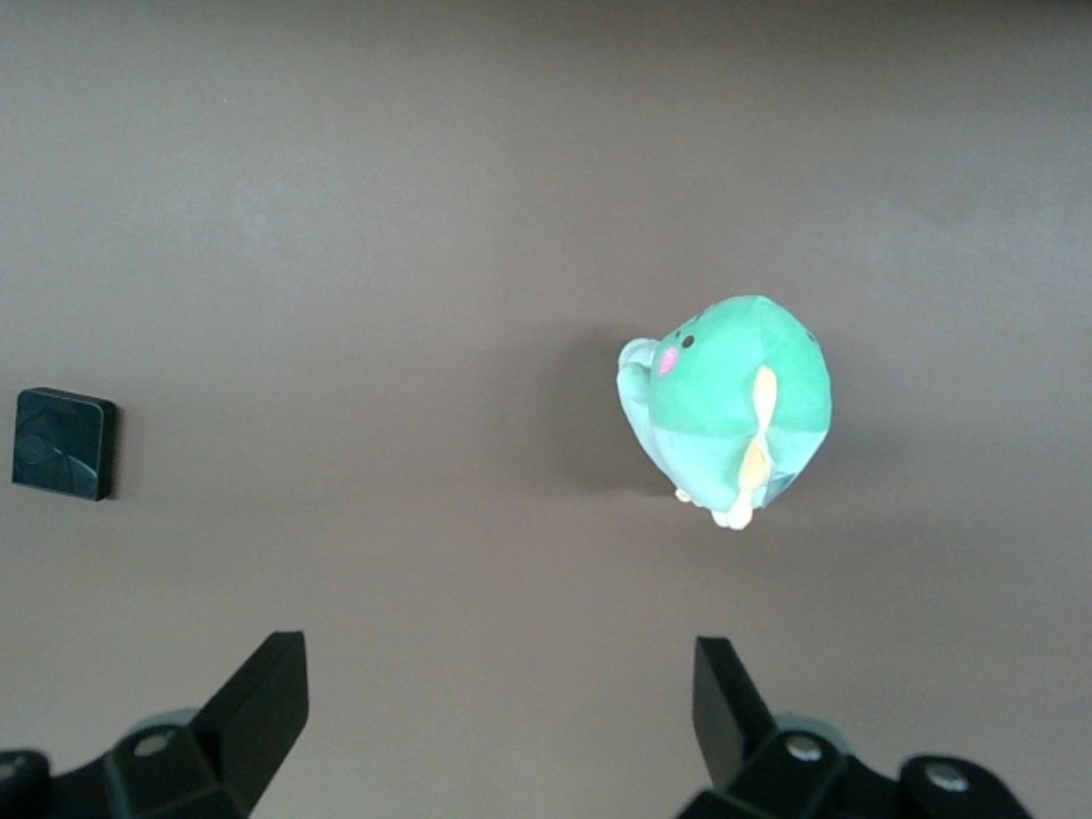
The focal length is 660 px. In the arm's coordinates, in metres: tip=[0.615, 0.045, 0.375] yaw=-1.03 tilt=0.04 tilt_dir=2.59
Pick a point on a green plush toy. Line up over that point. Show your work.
Green plush toy: pixel (726, 400)
Where the gripper would land: (550, 422)
Gap right in the picture ≈ 0.099 m
Gap up in the picture ≈ 0.039 m
Picture right, in the arm's axes = (cos(yaw), sin(yaw)) = (cos(-1.03), sin(-1.03)) = (0.515, -0.857)
Picture up, in the arm's axes = (-sin(yaw), cos(yaw)) = (0.857, 0.515)
Move = gap right * picture right + gap up * picture up = 0.099 * (0.515, -0.857) + 0.039 * (0.857, 0.515) = (0.084, -0.065) m
New position = tip + move = (0.615, 0.045) + (0.084, -0.065) = (0.699, -0.020) m
Length of the move = sqrt(0.084^2 + (-0.065)^2) = 0.106 m
Lined up before moving (within 0.02 m)? 0.106 >= 0.02, so no
